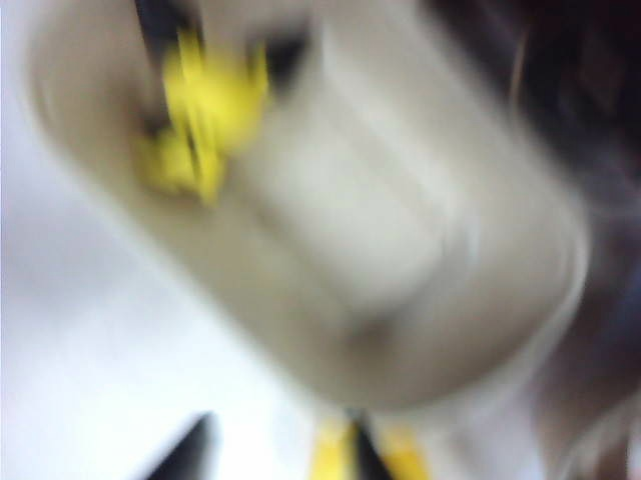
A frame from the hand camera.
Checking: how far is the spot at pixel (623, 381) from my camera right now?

0.194 meters

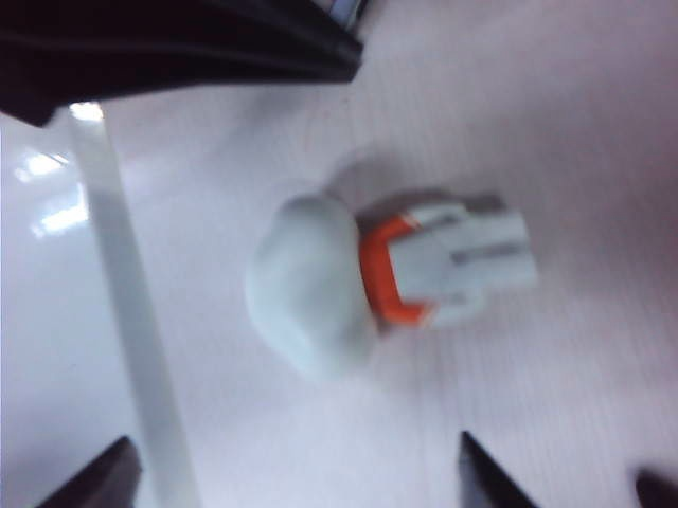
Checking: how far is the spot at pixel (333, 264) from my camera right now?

0.145 meters

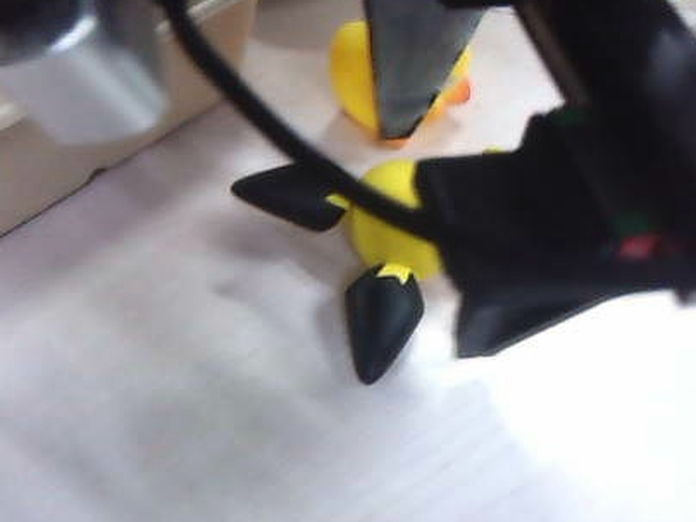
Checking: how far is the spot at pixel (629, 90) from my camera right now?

0.106 meters

